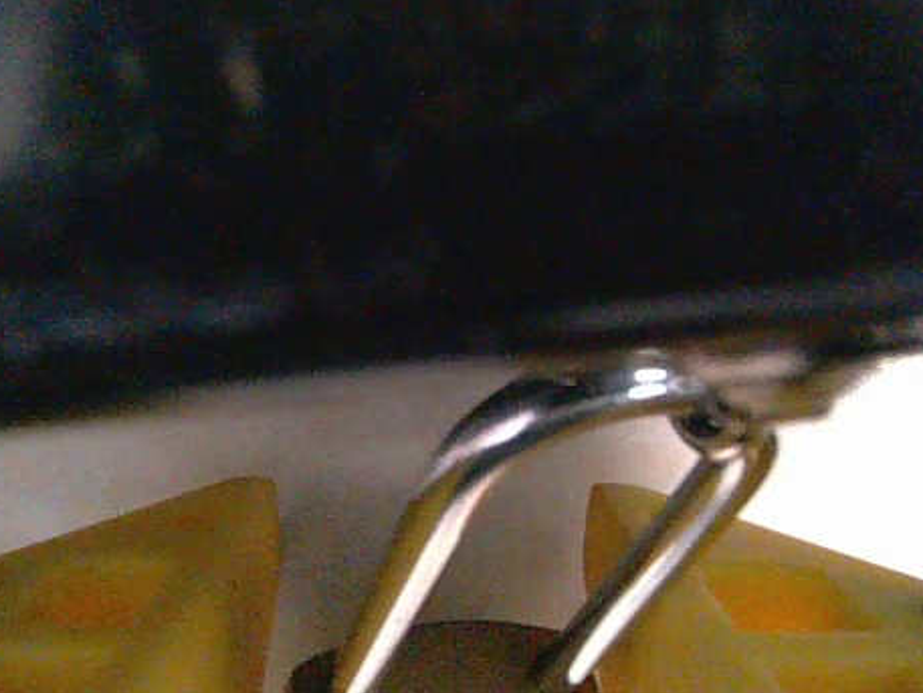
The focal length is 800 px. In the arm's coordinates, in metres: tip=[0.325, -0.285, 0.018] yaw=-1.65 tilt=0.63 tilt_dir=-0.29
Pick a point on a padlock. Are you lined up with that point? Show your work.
Padlock: at (471, 671)
Where the gripper would land, going straight down: (427, 513)
Error right in the image ≈ 0.001 m
Error up in the image ≈ -0.010 m
Image right, in the arm's axes = (cos(yaw), sin(yaw)) = (cos(-1.65), sin(-1.65)) = (-0.079, -0.997)
Image up, in the arm's axes = (-sin(yaw), cos(yaw)) = (0.997, -0.079)
Move = error right × image right + error up × image up = 0.001 × (-0.079, -0.997) + (-0.010) × (0.997, -0.079) = (-0.010, 0.000) m
Goal = tip + move = (0.325, -0.285) + (-0.010, 0.000) = (0.315, -0.285) m
Length of the move = √((-0.010)² + 0.000²) = 0.010 m
Lined up (within 0.02 m)? 0.010 < 0.02, so yes
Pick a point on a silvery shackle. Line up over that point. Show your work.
Silvery shackle: at (493, 435)
Where the gripper would land, going straight down: (427, 513)
Error right in the image ≈ -0.003 m
Error up in the image ≈ 0.014 m
Image right, in the arm's axes = (cos(yaw), sin(yaw)) = (cos(-1.65), sin(-1.65)) = (-0.079, -0.997)
Image up, in the arm's axes = (-sin(yaw), cos(yaw)) = (0.997, -0.079)
Move = error right × image right + error up × image up = -0.003 × (-0.079, -0.997) + 0.014 × (0.997, -0.079) = (0.014, 0.002) m
Goal = tip + move = (0.325, -0.285) + (0.014, 0.002) = (0.339, -0.283) m
Length of the move = √(0.014² + 0.002²) = 0.014 m
Lined up before the move (within 0.02 m)? 0.014 < 0.02, so yes
